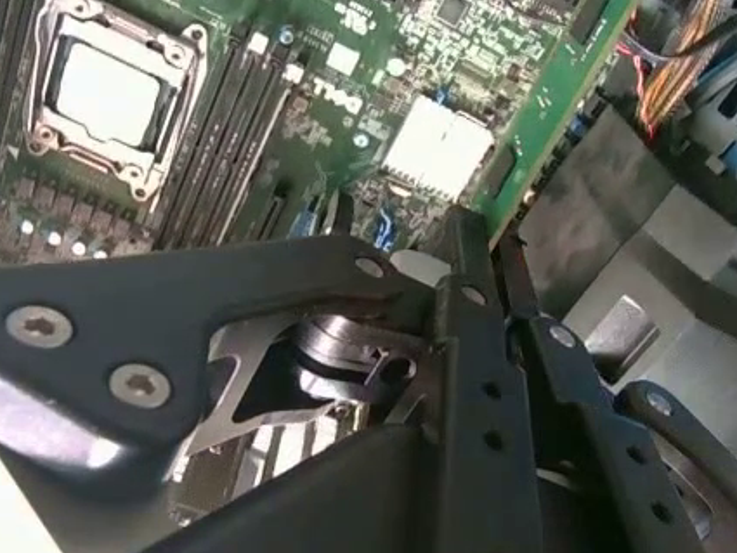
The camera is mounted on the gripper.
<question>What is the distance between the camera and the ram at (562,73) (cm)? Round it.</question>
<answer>about 16 centimeters</answer>
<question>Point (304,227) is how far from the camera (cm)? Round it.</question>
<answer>about 38 centimeters</answer>
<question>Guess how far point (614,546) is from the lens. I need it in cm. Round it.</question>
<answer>about 8 centimeters</answer>
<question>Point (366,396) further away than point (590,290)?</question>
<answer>nope</answer>
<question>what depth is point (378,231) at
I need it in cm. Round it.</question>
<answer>about 38 centimeters</answer>
